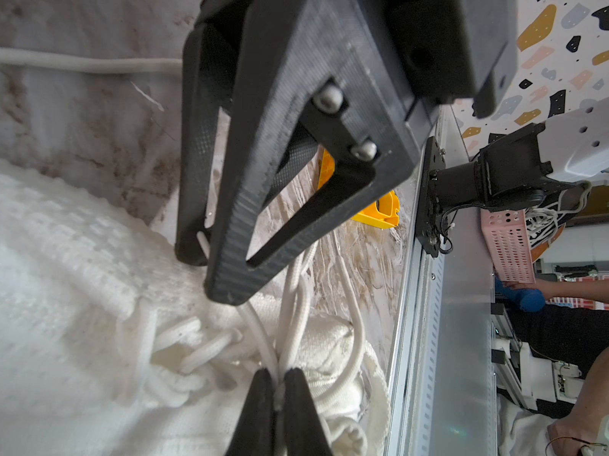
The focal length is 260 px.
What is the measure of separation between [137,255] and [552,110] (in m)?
0.827

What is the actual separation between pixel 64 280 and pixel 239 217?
54 millimetres

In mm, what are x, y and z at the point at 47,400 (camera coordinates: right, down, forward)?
(-72, 45, 63)

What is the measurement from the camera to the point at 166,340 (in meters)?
0.073

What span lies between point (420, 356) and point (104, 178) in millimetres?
380

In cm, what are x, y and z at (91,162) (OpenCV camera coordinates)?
(-9.5, -2.7, 10.5)

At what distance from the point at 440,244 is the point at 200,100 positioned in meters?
0.467

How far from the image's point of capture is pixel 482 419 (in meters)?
0.535

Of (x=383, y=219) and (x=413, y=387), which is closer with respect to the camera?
(x=383, y=219)

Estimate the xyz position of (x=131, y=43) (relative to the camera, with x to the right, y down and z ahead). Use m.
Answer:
(-0.089, -0.088, 0.125)

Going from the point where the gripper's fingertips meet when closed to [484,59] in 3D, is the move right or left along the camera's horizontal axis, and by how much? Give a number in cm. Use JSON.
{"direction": "right", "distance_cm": 5.3}

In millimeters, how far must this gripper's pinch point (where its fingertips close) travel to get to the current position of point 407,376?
281

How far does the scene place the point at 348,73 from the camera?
0.058m

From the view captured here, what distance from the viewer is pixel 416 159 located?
0.086 metres

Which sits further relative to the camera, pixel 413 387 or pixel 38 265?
pixel 413 387

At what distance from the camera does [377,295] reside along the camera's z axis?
11.08 inches

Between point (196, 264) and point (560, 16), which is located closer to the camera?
point (196, 264)

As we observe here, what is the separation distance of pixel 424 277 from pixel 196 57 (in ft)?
1.286

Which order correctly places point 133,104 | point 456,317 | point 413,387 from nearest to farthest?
point 133,104
point 413,387
point 456,317

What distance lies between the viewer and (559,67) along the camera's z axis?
0.554m

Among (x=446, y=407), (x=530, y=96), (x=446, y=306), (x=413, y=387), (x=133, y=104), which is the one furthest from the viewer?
(x=530, y=96)

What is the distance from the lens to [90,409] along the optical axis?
69 mm

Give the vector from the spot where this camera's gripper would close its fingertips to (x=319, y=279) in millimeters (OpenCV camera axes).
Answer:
(21, -14, 120)

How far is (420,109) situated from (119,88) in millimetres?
133

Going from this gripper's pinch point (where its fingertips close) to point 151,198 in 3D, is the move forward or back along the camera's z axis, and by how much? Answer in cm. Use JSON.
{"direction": "forward", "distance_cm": 2.9}

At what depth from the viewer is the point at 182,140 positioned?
85 millimetres

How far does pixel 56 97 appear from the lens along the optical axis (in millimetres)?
99
